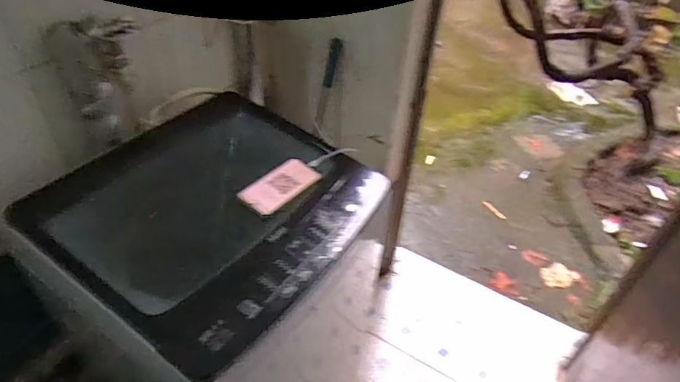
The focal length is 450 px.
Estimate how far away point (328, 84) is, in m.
1.286
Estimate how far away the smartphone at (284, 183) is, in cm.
85.8
